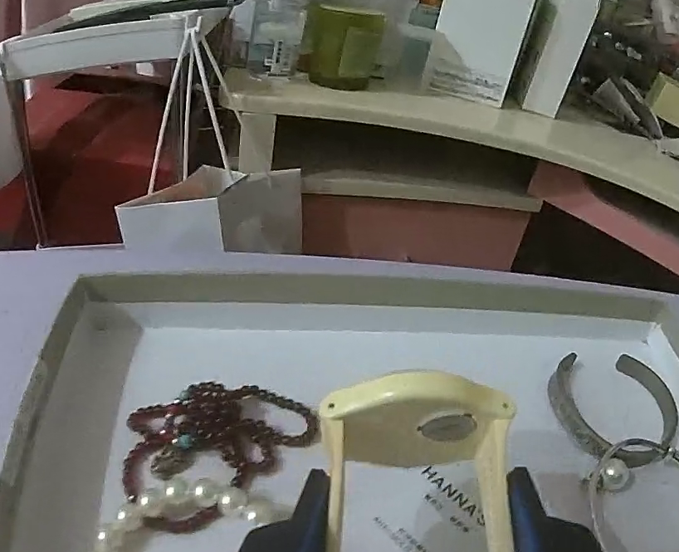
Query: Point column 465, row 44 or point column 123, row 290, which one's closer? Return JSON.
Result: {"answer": "point column 123, row 290"}
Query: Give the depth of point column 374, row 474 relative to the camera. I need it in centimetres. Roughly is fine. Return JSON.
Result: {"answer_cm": 17}
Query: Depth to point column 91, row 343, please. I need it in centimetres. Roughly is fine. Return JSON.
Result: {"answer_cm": 20}
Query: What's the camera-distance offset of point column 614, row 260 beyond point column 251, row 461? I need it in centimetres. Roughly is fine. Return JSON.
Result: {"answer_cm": 46}
